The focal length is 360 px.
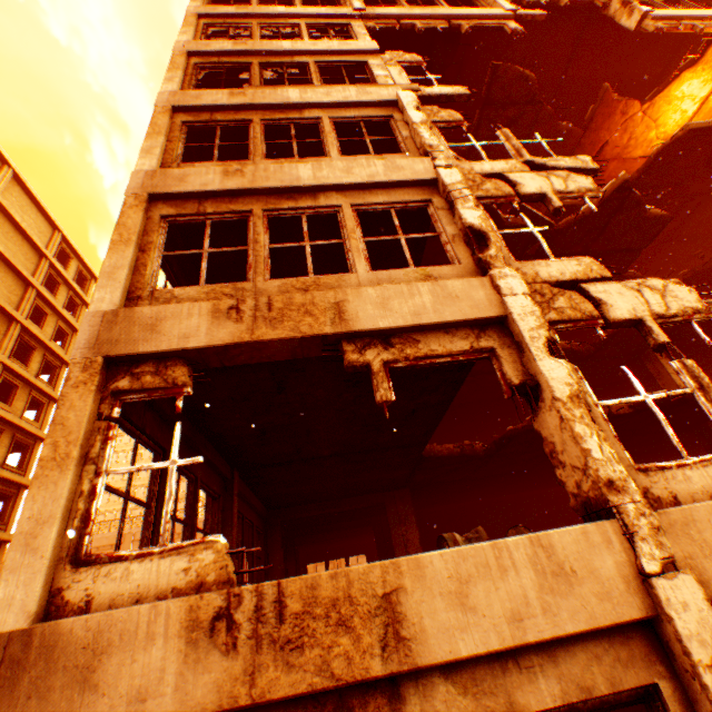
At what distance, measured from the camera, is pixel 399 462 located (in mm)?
9938

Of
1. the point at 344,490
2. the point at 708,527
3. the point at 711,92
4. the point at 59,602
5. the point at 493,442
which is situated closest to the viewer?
the point at 59,602

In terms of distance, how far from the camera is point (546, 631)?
104 inches

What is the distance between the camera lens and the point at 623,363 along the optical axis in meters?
14.3

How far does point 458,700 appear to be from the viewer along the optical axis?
2506 mm

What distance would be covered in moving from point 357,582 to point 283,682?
0.77 meters

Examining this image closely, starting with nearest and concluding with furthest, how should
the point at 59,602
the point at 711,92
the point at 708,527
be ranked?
the point at 59,602
the point at 708,527
the point at 711,92

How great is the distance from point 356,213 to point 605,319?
3863mm

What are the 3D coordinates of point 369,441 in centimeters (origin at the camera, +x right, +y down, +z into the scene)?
(32, 194, 811)

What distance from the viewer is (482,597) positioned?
9.00ft

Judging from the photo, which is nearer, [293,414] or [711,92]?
[293,414]

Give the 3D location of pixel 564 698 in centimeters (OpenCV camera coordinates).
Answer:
(149, 244, 254)

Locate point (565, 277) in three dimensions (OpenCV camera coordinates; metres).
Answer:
(2.92, -1.09, 4.96)

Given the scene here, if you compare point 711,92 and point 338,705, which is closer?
point 338,705

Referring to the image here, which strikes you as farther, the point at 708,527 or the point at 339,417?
the point at 339,417

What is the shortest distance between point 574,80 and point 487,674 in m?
22.3

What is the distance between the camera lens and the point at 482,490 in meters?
15.6

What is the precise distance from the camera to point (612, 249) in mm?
13023

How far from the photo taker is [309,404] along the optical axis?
6.10 metres

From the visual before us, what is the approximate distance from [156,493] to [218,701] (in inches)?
118

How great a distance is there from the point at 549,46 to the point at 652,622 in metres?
20.5

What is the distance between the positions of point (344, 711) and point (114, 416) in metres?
3.25

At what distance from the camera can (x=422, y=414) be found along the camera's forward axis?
728 cm
